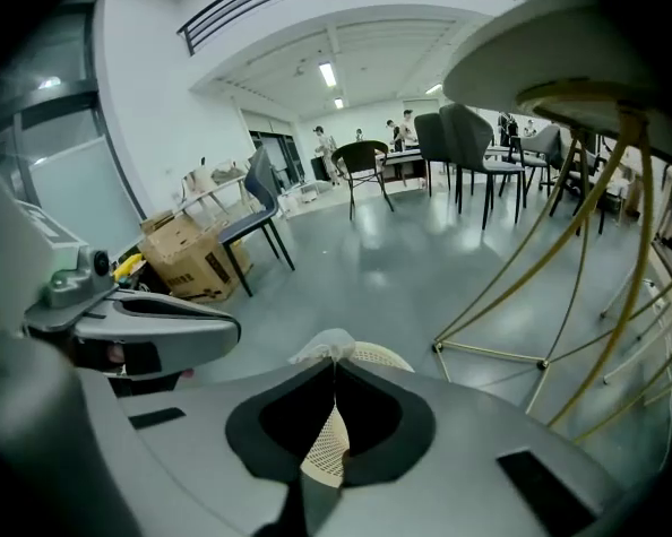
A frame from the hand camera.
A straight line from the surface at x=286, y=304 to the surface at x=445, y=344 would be 81 cm long.
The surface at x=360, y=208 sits 195 cm from the camera.
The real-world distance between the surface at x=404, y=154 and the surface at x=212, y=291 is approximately 247 cm.
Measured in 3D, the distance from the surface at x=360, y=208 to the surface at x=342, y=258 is 102 cm.
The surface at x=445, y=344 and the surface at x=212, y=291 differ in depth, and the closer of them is the surface at x=445, y=344.
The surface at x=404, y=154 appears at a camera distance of 181 cm.
